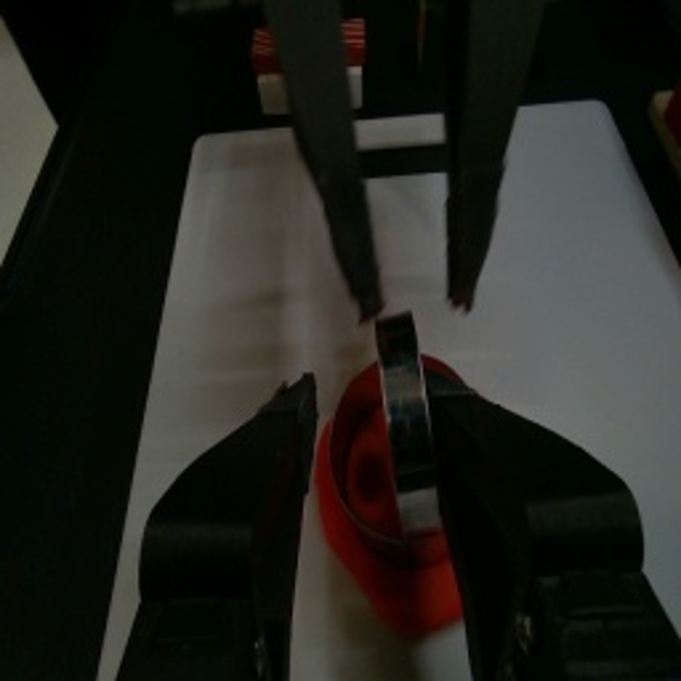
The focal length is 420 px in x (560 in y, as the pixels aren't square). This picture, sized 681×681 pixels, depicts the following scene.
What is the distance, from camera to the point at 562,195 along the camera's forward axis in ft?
0.823

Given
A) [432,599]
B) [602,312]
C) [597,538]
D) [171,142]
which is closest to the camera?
[597,538]

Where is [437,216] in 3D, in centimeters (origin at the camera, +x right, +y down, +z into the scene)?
(6.0, -5.6, 24.9)

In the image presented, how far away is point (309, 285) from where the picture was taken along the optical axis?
232 millimetres

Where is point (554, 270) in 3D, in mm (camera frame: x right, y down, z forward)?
(119, -29, 228)

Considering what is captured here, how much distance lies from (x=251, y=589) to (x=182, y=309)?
180 millimetres

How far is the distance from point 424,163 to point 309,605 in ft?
0.677

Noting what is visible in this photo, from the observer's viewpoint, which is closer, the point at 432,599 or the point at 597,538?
the point at 597,538

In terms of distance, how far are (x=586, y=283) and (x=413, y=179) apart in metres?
0.109

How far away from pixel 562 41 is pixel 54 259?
1.242ft

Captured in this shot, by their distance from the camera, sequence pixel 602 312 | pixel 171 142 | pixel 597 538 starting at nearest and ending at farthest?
pixel 597 538, pixel 602 312, pixel 171 142

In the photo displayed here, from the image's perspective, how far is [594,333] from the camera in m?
0.209

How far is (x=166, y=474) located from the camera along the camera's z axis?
7.52 inches

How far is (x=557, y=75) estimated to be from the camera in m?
0.301

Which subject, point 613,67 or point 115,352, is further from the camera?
point 613,67

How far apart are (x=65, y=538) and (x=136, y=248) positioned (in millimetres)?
129

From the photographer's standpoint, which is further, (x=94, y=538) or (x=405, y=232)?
(x=405, y=232)

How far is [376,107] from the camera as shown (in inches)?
11.66

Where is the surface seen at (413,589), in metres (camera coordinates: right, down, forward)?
(0.029, 0.071, 0.158)

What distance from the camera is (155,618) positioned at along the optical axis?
0.226 feet

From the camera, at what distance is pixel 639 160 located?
0.851ft

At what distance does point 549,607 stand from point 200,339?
0.627 feet

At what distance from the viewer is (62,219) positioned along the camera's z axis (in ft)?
0.874
